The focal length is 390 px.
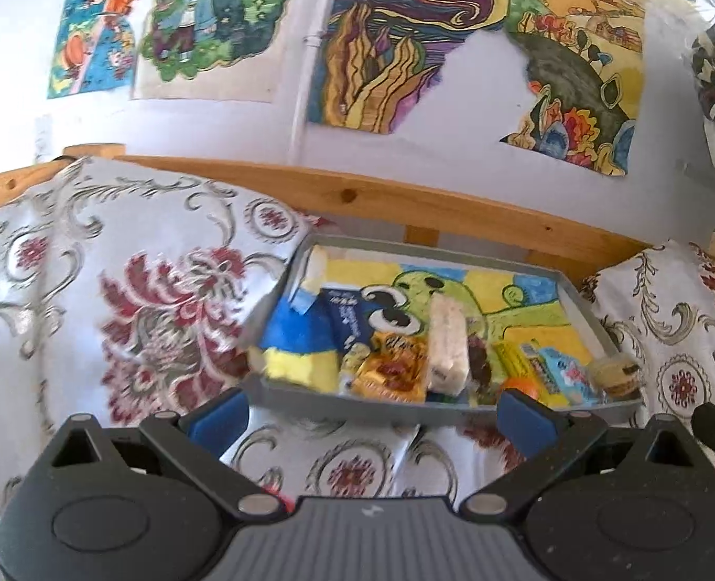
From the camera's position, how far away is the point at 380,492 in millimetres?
245

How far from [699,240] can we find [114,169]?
98.0cm

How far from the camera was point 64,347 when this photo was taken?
0.752 feet

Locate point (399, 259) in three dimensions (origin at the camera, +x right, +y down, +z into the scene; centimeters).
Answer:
(5.3, -3.9, 49.8)

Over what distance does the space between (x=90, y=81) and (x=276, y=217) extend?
49.9cm

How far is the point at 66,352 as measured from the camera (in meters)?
0.228

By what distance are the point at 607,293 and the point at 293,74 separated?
0.533 metres

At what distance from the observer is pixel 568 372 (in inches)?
13.26

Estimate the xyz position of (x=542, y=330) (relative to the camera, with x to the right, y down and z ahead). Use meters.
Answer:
(0.222, 0.047, 0.427)

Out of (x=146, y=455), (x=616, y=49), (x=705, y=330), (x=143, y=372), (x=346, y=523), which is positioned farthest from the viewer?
(x=616, y=49)

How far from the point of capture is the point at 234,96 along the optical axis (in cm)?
52.3

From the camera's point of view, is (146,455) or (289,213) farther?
(289,213)

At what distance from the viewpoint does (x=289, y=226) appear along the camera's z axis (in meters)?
0.446

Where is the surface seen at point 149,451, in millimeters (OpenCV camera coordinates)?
(-51, 38, 79)

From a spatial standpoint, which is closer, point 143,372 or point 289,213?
point 143,372

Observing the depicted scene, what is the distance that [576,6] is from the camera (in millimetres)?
426

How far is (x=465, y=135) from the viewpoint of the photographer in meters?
0.533

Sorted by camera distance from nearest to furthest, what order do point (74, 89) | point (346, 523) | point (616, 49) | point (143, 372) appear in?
point (346, 523)
point (143, 372)
point (616, 49)
point (74, 89)

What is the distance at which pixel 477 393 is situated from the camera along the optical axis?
325 millimetres

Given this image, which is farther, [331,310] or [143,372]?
[331,310]

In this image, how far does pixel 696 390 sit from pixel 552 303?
0.233 meters

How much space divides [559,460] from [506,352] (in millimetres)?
324

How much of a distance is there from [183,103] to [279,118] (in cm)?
16.9
